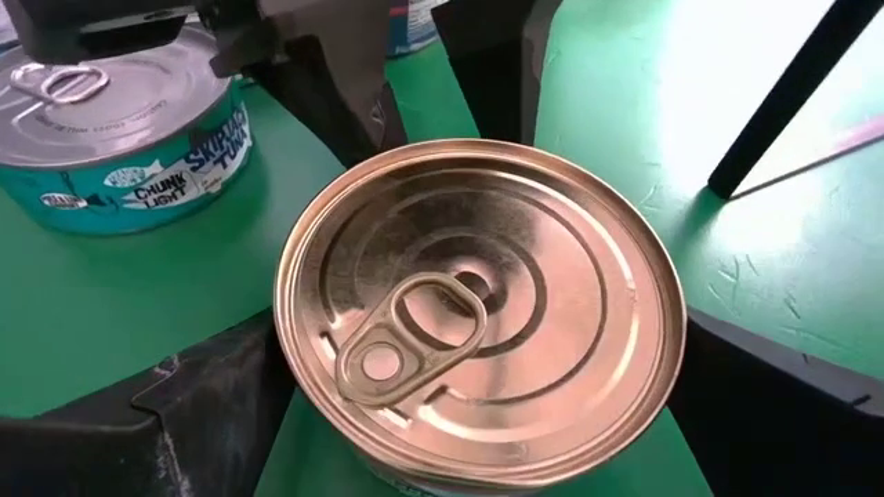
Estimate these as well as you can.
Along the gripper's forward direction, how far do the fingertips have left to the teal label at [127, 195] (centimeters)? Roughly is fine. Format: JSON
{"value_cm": 4}
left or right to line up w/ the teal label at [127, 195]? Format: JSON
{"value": "left"}
